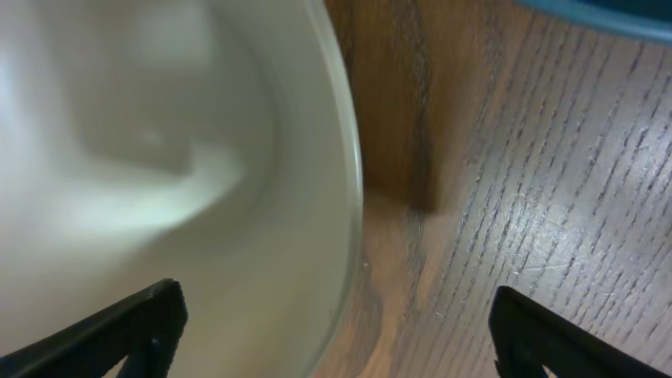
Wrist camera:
**distance left right from fingers to the white bowl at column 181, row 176?**
Left by 5.9 cm

**What depth does the camera see the white bowl at?**
13.3 cm

